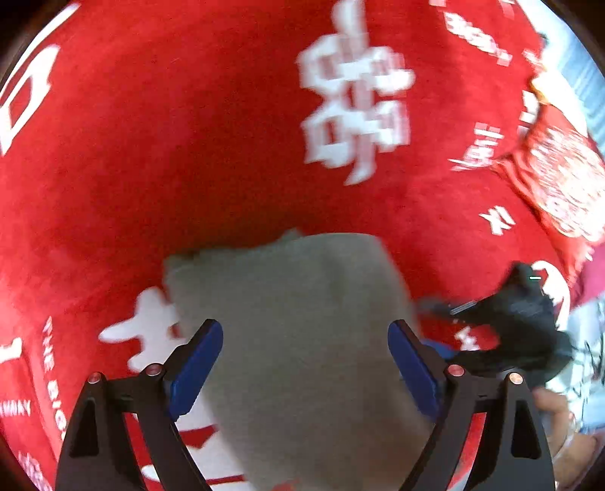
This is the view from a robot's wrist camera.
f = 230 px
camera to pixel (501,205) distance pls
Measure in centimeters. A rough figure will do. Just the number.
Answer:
39
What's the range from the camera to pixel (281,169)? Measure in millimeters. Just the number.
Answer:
205
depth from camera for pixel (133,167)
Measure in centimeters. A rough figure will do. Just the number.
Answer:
13
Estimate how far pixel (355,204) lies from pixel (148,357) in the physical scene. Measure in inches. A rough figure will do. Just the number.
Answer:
13
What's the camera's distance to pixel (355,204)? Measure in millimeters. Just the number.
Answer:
300
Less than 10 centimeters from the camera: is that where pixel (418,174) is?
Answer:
No
